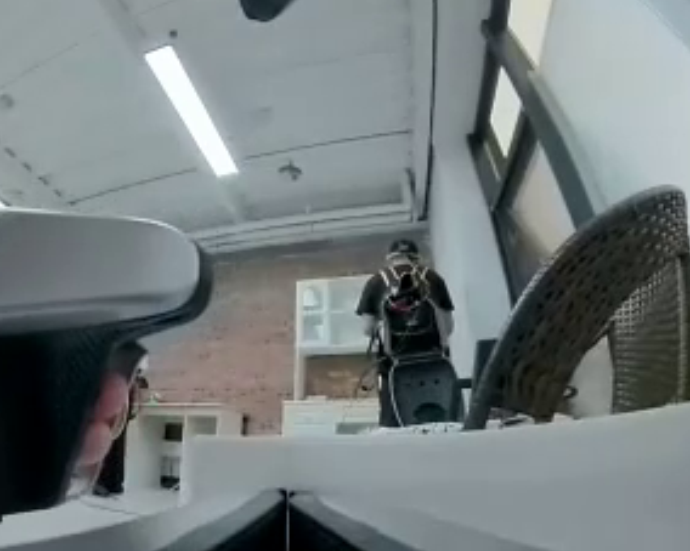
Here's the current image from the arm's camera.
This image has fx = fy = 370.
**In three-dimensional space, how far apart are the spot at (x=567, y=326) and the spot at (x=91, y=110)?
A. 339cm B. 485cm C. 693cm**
A. 339cm

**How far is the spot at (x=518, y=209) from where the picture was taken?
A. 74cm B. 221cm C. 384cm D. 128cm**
B. 221cm

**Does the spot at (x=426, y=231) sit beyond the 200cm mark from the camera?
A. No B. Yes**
B. Yes

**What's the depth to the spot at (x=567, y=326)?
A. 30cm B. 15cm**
A. 30cm

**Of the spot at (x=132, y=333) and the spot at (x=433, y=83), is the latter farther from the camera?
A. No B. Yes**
B. Yes

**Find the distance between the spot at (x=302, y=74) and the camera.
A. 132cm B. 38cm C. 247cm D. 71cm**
C. 247cm

